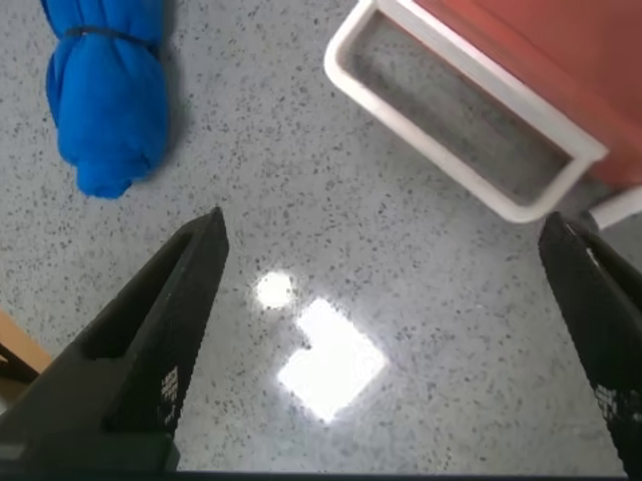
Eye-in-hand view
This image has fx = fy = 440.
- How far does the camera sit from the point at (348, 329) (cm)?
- 29.2 cm or so.
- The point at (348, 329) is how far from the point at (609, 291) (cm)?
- Around 21.5 cm, point to point.
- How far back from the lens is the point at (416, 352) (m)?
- I'd estimate 0.283 m.
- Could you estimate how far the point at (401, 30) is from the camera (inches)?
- Looks like 10.6 in.
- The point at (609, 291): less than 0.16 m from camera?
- Yes
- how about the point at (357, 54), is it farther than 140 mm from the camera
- Yes
